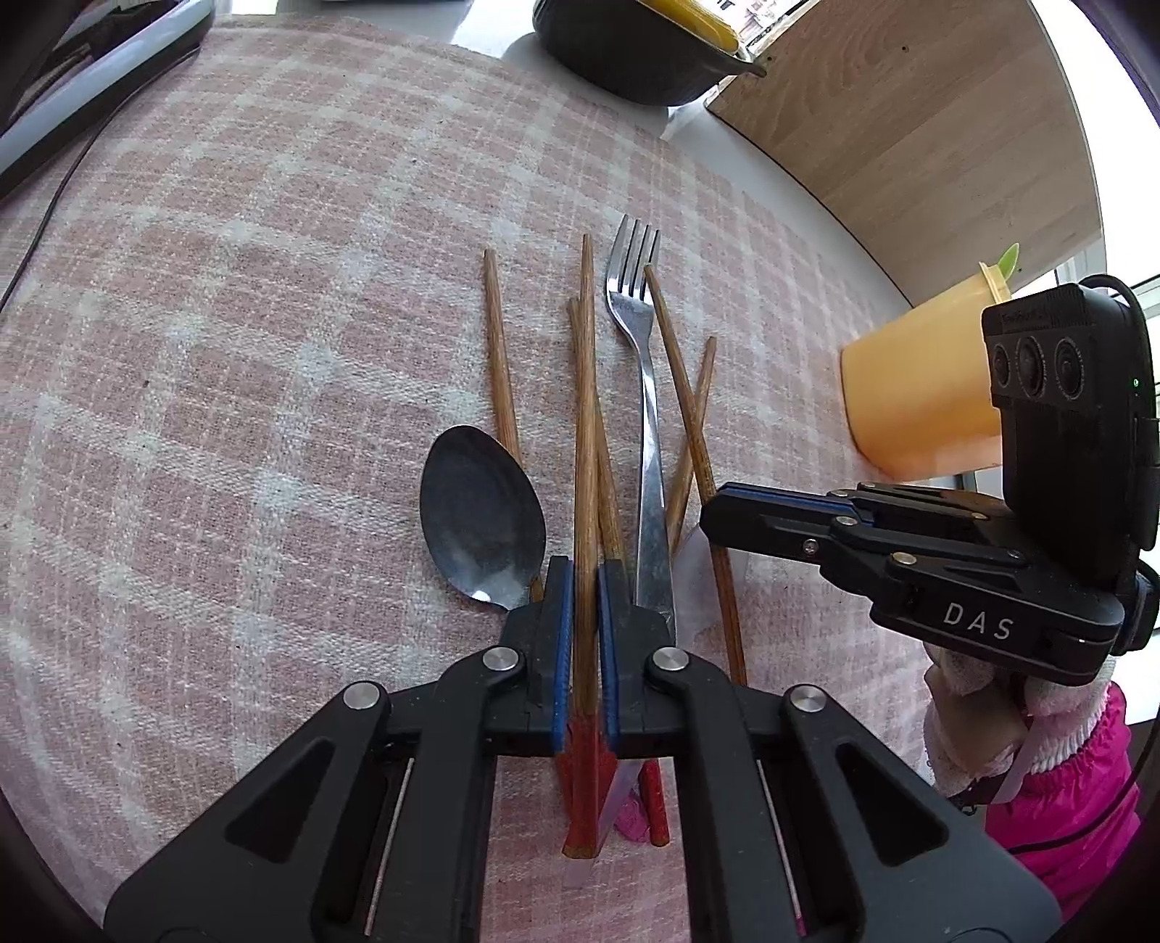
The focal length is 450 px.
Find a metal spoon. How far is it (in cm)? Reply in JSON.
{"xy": [481, 515], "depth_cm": 11.8}
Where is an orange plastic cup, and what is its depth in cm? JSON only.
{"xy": [916, 381], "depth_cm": 21.8}
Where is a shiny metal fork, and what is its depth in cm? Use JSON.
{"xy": [634, 250], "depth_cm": 19.3}
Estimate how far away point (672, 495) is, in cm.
16.7
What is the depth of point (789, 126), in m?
0.312
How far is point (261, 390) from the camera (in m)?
0.105
